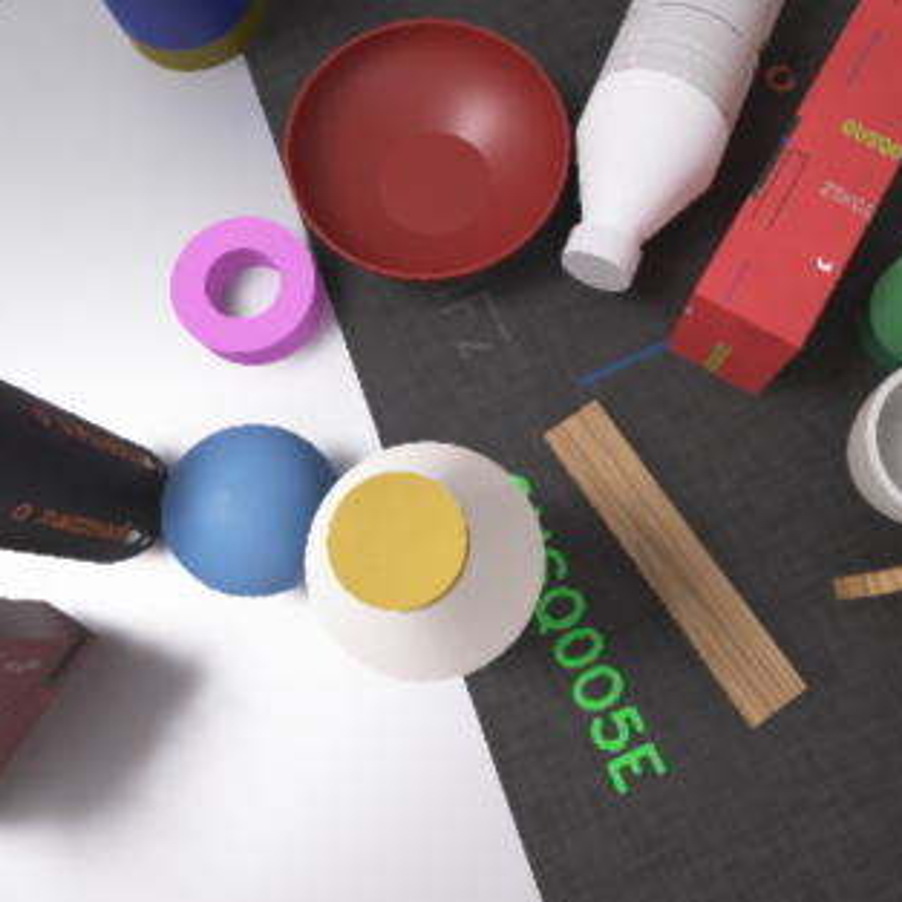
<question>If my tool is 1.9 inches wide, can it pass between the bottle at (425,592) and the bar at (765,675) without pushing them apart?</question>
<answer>No</answer>
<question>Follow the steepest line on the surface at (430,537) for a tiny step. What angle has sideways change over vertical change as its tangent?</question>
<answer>About 90 deg</answer>
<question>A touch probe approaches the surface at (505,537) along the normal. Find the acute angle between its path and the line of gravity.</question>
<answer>About 60 deg</answer>
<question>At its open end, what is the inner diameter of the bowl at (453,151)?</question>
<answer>About 4.6 inches</answer>
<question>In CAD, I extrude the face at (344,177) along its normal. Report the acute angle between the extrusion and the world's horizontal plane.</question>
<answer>About 60 deg</answer>
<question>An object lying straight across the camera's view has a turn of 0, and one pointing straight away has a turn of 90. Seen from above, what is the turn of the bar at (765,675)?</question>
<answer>About 56 deg</answer>
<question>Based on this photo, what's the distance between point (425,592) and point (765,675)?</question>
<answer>About 8.1 inches</answer>
